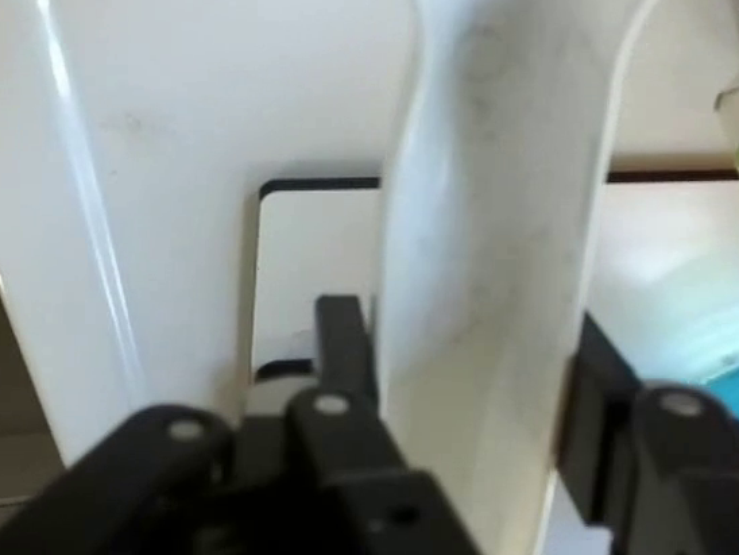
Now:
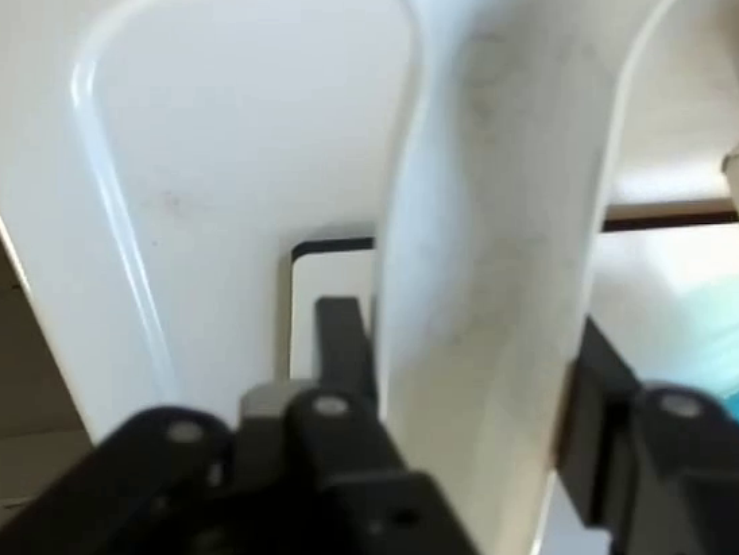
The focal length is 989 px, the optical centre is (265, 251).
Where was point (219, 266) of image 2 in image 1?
[182, 202]
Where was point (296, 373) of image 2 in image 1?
[261, 325]
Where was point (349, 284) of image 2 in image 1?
[320, 228]
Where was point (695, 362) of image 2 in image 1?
[674, 339]
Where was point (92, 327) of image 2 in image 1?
[44, 265]
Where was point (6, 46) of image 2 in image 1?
out of view
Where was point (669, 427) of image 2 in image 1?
on the gripper
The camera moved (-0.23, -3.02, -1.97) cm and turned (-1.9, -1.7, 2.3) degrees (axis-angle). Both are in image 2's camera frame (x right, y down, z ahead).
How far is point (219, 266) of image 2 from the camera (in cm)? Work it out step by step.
Same point in image 1: (182, 202)
Lens distortion: small
Corrected for the turn = (182, 202) rotated by (1.9, 1.7, -2.3) degrees = (209, 172)
Shift in y = 172 - 266 = -94 px
Pixels from centre = 172 - 251 = -79 px
Depth = (focal length · move down - pixels from centre · move ahead) / shift = (989 · (-3.02) - (-79) · (-1.97)) / (-94) = (-2986.78 - 155.63) / (-94) = -3142.41 / (-94) = 33.4 cm
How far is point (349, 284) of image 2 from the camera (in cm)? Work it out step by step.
Same point in image 1: (320, 228)
Lens distortion: small
Corrected for the turn = (320, 228) rotated by (1.9, 1.7, -2.3) degrees = (348, 192)
Shift in y = 192 - 284 = -92 px
Pixels from centre = 192 - 251 = -59 px
Depth = (focal length · move down - pixels from centre · move ahead) / shift = (989 · (-3.02) - (-59) · (-1.97)) / (-92) = (-2986.78 - 116.23) / (-92) = -3103.01 / (-92) = 33.7 cm
